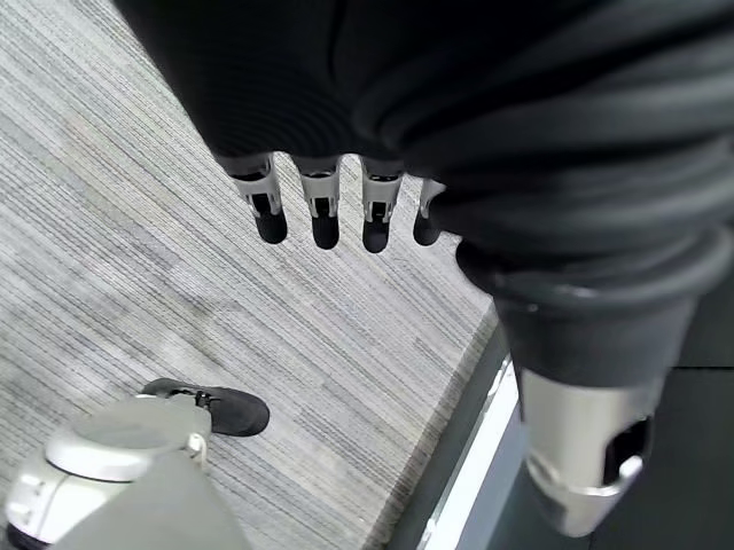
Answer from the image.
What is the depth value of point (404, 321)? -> Approximately 0.739 m.
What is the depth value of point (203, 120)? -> Approximately 0.080 m.
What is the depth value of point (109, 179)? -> Approximately 0.552 m.
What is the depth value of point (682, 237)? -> Approximately 0.047 m.
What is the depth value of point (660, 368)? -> Approximately 0.063 m.
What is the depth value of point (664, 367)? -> Approximately 0.065 m.
